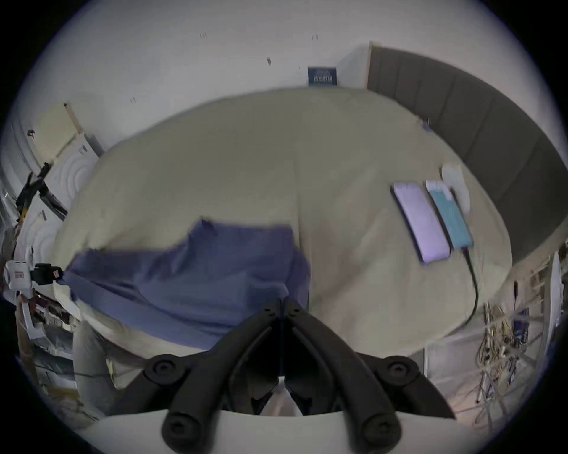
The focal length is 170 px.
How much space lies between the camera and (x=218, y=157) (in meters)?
0.363

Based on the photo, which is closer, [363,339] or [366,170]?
[363,339]

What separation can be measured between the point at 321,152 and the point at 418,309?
0.342 meters

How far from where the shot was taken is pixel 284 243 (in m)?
0.232

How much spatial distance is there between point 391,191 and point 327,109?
15.20 inches

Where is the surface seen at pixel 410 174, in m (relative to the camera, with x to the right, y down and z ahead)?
(0.271, -0.114, 0.282)

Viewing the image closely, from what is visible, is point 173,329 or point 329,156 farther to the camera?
point 329,156

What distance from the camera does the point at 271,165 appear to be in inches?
12.91

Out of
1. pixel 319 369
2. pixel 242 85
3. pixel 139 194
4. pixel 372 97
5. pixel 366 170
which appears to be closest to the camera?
pixel 319 369

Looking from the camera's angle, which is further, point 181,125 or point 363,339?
point 181,125

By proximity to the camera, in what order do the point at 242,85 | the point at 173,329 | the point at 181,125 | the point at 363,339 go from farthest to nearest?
the point at 242,85 → the point at 181,125 → the point at 173,329 → the point at 363,339

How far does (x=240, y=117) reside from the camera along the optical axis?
49.3 cm

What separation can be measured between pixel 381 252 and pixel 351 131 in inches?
13.13

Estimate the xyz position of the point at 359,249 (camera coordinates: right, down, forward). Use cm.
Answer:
(10.7, 3.1, 22.2)

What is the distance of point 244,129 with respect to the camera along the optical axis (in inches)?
16.99

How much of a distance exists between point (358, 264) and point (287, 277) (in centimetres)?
9.9

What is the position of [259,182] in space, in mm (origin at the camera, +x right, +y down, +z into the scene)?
(-45, -84, 305)

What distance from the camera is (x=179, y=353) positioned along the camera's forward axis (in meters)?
0.164

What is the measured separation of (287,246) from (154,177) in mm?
423

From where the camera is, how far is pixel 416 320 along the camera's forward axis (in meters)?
0.162

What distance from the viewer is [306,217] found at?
25.7cm

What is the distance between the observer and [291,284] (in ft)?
0.650

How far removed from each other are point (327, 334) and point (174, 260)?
9.95 inches
